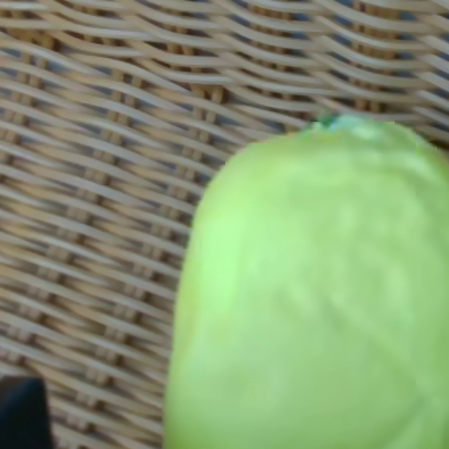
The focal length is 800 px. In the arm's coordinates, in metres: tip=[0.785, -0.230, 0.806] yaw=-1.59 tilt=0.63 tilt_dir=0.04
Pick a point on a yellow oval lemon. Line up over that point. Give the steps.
Yellow oval lemon: at (342, 341)
Where the gripper would land: (361, 416)
Error right in the image ≈ -0.003 m
Error up in the image ≈ 0.012 m
Image right, in the arm's axes = (cos(yaw), sin(yaw)) = (cos(-1.59), sin(-1.59)) = (-0.019, -1.000)
Image up, in the arm's axes = (-sin(yaw), cos(yaw)) = (1.000, -0.019)
Move = error right * image right + error up * image up = -0.003 * (-0.019, -1.000) + 0.012 * (1.000, -0.019) = (0.012, 0.003) m
Target = tip + move = (0.785, -0.230) + (0.012, 0.003) = (0.797, -0.227) m
Distance to move = sqrt(0.012^2 + 0.003^2) = 0.012 m
Lined up before the move (within 0.02 m)? 0.012 < 0.02, so yes
